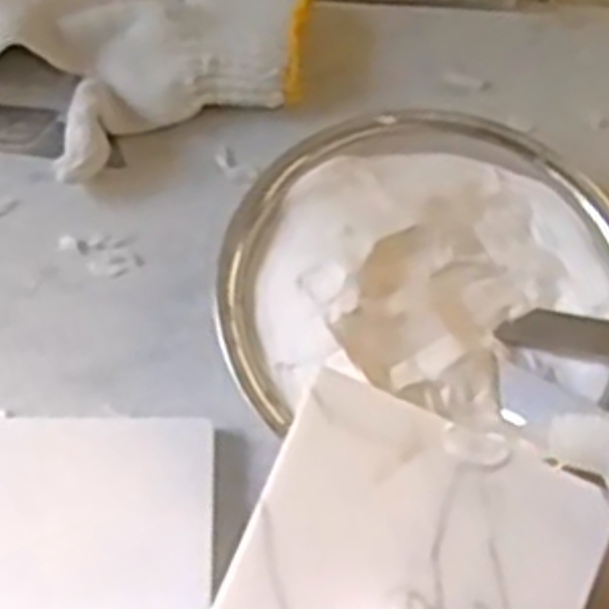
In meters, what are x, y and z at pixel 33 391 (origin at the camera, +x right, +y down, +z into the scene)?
(-0.098, 0.031, 0.442)

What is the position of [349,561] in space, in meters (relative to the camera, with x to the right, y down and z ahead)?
(0.013, 0.076, 0.366)

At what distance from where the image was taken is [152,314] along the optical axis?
459 mm

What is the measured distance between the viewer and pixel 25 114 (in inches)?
19.46

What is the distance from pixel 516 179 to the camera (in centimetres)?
45.8

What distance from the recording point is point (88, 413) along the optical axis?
0.44 meters

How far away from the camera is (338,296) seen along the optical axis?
1.362ft

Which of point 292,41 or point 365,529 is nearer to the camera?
point 365,529

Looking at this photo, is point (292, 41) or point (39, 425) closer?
point (39, 425)

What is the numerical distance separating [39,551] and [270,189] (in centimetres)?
15.0

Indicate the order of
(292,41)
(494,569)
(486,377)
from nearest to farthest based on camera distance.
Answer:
(494,569), (486,377), (292,41)

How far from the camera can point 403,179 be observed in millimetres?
452

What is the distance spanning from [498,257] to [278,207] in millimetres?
84

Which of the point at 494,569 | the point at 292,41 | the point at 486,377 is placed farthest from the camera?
the point at 292,41

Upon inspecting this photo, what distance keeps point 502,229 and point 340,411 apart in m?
0.12

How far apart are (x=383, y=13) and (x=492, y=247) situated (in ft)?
0.43

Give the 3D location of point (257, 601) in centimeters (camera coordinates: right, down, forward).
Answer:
(-1.4, 8.7, 36.5)

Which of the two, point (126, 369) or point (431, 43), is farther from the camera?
point (431, 43)

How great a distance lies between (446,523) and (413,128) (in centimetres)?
16.0

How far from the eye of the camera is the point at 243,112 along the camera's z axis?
0.50 m

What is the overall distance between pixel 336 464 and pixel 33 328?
0.15 meters

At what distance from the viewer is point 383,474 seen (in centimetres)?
36.7

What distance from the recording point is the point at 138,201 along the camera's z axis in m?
0.48
